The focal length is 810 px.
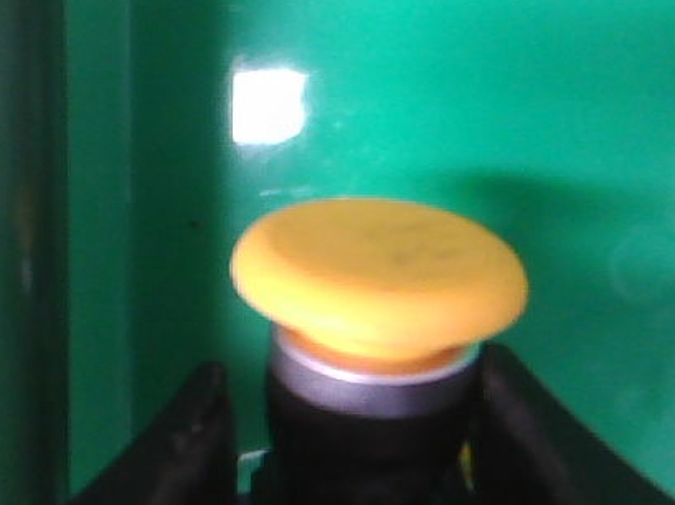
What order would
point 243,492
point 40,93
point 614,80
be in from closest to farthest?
point 243,492, point 40,93, point 614,80

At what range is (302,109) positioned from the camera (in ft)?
0.540

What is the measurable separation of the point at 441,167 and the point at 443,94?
0.015 m

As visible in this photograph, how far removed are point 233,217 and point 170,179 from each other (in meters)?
0.015

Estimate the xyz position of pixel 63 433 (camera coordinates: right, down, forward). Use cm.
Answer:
(-4.0, 2.6, 12.2)

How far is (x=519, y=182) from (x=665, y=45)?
0.128ft

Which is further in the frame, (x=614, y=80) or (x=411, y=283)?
(x=614, y=80)

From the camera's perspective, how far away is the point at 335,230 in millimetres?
115

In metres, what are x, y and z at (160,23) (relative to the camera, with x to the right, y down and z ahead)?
(-0.036, -0.046, 0.162)

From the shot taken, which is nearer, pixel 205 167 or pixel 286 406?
pixel 286 406

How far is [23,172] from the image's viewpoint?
0.107m

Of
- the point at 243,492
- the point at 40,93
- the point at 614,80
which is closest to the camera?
the point at 243,492

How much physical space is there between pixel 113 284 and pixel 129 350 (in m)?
0.015

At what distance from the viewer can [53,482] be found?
12.0 centimetres

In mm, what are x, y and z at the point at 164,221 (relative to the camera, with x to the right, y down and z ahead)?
(-36, -6, 170)

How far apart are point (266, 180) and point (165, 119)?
0.024m

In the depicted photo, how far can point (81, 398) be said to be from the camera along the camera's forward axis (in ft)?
0.583

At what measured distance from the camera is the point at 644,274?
0.551 feet

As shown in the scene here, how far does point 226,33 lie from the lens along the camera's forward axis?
162mm

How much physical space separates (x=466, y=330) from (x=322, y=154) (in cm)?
7.6

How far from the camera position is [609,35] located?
0.521 ft

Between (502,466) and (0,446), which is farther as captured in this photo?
(0,446)

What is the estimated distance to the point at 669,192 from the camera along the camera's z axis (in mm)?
164
